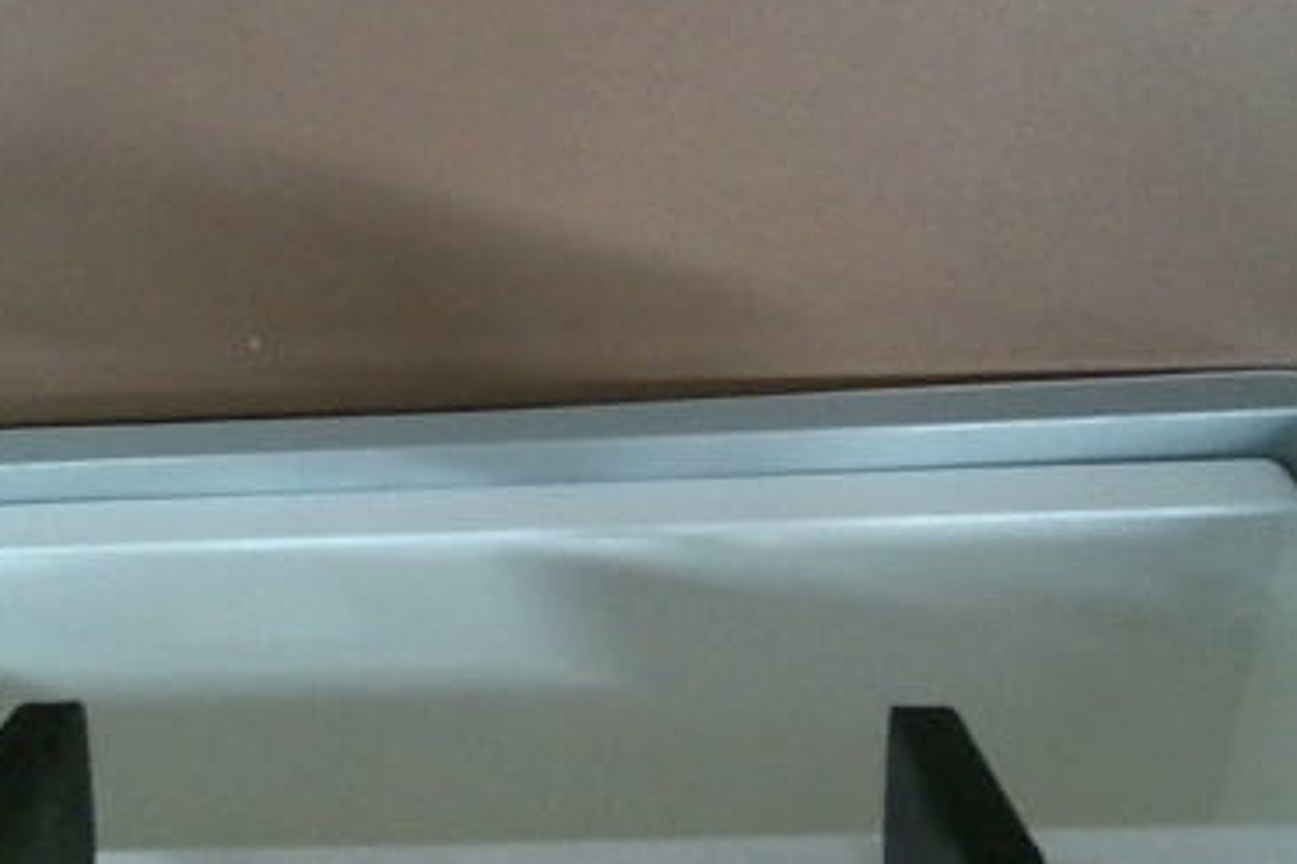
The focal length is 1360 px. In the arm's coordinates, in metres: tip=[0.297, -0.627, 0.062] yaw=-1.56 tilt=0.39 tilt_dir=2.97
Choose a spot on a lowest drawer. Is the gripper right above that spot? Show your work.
Lowest drawer: pixel (498, 627)
Spot straight below the gripper: (488, 786)
Gap right in the picture: about -0.004 m
Gap up in the picture: about -0.013 m (measured parallel to the ground, though from here the point appears above the landing spot)
Picture right, in the arm's axes = (cos(yaw), sin(yaw)) = (cos(-1.56), sin(-1.56)) = (0.011, -1.000)
Picture up, in the arm's axes = (-sin(yaw), cos(yaw)) = (1.000, 0.011)
Move = gap right * picture right + gap up * picture up = -0.004 * (0.011, -1.000) + (-0.013) * (1.000, 0.011) = (-0.013, 0.004) m
Target = tip + move = (0.297, -0.627) + (-0.013, 0.004) = (0.284, -0.623) m
Length of the move = sqrt((-0.013)^2 + 0.004^2) = 0.014 m
Lined up (within 0.02 m)? 0.014 < 0.02, so yes
